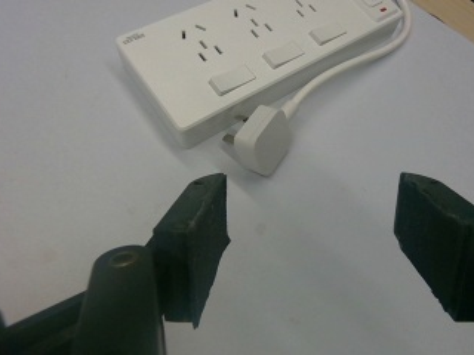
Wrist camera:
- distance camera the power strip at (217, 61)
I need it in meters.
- 0.22 m
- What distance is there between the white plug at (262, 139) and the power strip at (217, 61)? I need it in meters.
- 0.07 m
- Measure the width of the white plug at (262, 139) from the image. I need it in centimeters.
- 4 cm
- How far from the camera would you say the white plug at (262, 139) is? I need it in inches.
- 8 in
